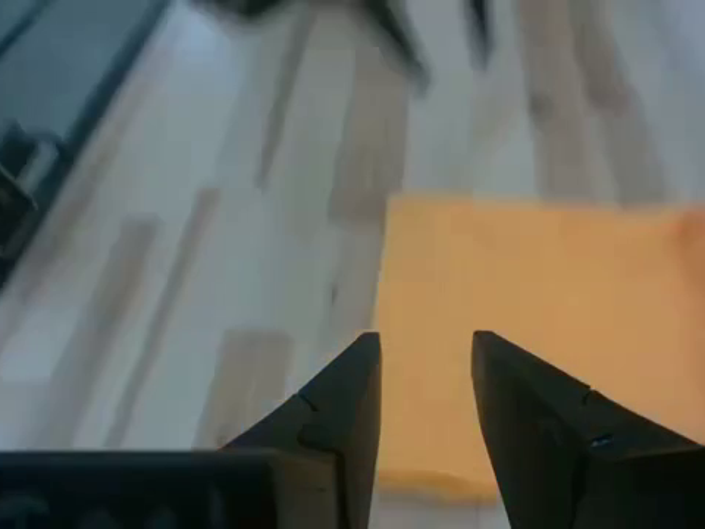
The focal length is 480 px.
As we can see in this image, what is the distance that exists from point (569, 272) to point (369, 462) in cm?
19.9

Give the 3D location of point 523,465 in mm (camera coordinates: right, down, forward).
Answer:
(28, 32, 75)

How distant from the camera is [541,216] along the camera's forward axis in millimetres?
263

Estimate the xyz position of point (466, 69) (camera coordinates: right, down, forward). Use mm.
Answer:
(83, -141, 340)

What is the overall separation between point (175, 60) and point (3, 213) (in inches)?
6.95

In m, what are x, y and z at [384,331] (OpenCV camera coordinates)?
(0.016, 0.033, 0.235)

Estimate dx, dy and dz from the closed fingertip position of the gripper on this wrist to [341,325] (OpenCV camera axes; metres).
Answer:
(-0.022, 0.011, 0.132)

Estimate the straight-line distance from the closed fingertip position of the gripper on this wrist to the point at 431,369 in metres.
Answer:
0.119

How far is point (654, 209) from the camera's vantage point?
258 mm

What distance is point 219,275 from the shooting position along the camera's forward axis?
266 millimetres

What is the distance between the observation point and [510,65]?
0.338 metres

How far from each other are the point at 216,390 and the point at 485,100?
9.79 inches

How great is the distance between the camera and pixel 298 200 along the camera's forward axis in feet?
0.949

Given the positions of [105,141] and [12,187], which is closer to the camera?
[12,187]

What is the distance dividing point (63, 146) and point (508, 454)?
36.1 centimetres

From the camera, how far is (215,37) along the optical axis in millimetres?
394

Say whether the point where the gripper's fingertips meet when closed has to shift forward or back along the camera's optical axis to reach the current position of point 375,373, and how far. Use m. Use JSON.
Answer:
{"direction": "back", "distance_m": 0.025}

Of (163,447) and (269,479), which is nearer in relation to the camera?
(269,479)

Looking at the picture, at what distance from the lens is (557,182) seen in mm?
276

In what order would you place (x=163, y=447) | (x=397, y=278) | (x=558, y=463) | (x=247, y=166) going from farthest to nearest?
1. (x=247, y=166)
2. (x=397, y=278)
3. (x=163, y=447)
4. (x=558, y=463)

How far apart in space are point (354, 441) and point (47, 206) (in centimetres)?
31.4

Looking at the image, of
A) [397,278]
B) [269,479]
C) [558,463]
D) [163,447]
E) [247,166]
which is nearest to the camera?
[269,479]

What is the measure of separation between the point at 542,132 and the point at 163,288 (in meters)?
0.247

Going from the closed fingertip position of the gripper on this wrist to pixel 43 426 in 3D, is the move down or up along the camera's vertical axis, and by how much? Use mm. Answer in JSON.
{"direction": "down", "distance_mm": 57}

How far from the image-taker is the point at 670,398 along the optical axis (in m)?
0.203

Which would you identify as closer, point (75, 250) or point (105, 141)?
point (75, 250)

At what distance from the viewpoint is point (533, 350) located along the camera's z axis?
22.2 cm
